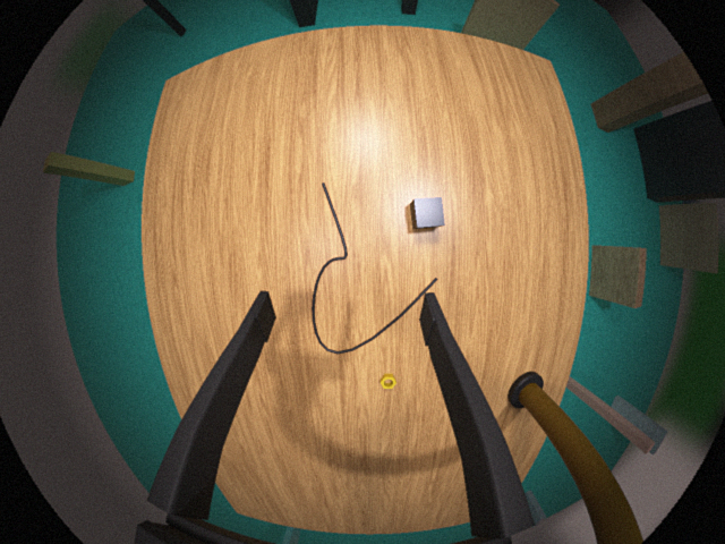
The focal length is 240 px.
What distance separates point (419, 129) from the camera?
364 mm

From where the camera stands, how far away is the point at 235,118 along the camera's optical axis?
0.369 meters

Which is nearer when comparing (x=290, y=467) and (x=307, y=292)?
(x=307, y=292)

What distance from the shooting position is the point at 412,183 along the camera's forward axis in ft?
1.233

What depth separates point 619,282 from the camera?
37.45 inches

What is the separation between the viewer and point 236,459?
1.528 feet

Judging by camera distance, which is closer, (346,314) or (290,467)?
(346,314)

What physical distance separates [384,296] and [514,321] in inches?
10.31

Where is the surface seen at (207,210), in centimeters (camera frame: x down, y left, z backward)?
(-11.9, 29.8, -39.2)

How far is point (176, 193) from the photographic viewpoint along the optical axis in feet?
1.278

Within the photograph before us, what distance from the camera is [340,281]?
39.8 cm

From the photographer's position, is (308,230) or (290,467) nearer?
(308,230)

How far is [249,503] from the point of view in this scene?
19.66 inches

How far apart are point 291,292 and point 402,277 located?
190mm

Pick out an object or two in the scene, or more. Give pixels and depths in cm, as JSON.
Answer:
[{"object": "cube", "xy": [427, 213], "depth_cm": 33.9}, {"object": "nut", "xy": [387, 377], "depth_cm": 40.1}]

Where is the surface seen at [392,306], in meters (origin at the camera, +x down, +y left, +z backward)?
(0.058, -0.050, -0.400)

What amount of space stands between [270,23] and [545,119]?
214.7cm

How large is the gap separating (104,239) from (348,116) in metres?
2.608
